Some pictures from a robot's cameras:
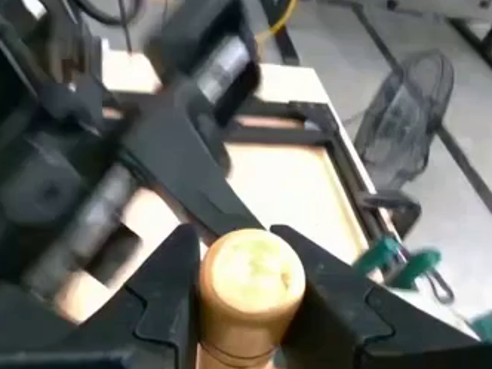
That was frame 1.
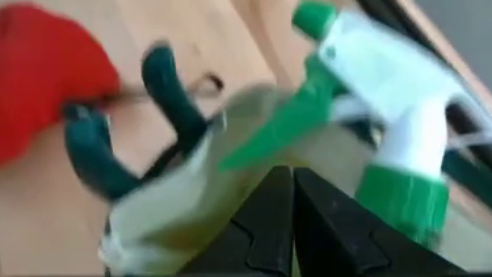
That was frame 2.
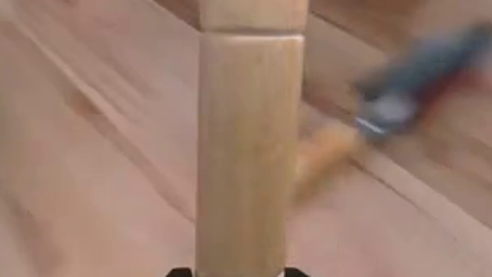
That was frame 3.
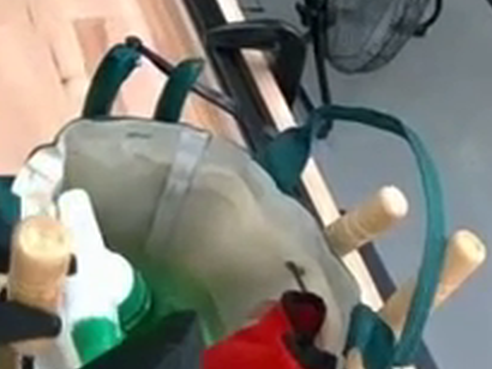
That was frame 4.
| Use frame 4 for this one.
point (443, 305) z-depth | 155.7 cm |
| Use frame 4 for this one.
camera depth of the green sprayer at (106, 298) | 27.5 cm |
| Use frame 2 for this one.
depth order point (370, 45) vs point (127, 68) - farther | Point (127, 68) |
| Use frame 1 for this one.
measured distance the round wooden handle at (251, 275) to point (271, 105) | 61.1 cm |
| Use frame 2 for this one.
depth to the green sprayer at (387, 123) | 15.2 cm |
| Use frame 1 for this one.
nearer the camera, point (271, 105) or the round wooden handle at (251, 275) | The round wooden handle at (251, 275) |
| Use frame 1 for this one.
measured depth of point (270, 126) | 65.8 cm |
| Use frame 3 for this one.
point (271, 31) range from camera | 8.1 cm |
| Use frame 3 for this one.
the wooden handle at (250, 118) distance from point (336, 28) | 24.3 cm |
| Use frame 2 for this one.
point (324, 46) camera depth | 16.2 cm |
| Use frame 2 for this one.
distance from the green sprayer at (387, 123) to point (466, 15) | 147.2 cm |
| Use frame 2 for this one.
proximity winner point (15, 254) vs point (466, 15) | Point (15, 254) |
